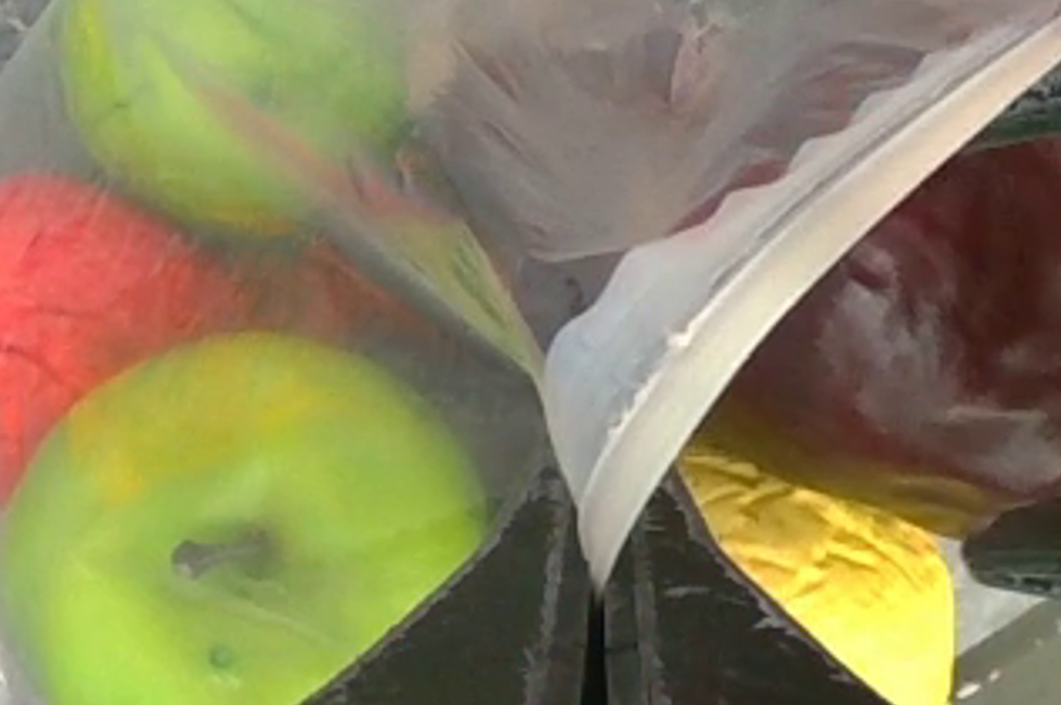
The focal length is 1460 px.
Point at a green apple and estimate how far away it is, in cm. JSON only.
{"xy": [246, 511], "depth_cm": 22.1}
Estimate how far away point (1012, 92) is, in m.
0.141
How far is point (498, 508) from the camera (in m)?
0.228
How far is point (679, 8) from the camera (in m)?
0.357
